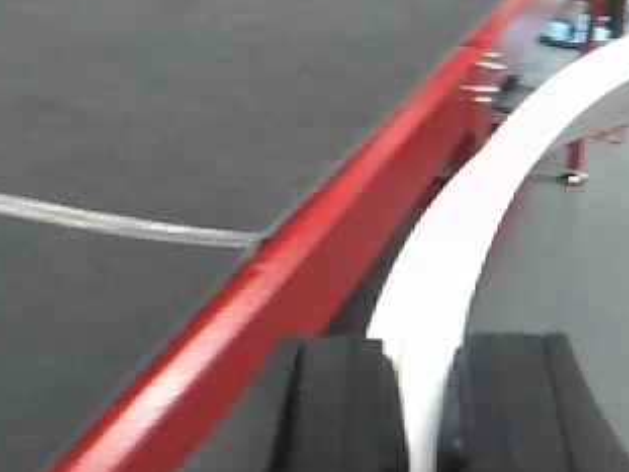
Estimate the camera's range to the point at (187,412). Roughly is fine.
~62 cm
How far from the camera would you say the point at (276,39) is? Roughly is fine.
~136 cm
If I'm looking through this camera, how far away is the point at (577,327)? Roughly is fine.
~212 cm
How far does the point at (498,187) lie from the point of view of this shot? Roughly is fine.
~14 cm
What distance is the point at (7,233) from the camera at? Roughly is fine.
~86 cm
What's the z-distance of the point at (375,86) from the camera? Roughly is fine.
~118 cm
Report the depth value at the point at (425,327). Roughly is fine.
~12 cm
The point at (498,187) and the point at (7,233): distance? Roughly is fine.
~77 cm
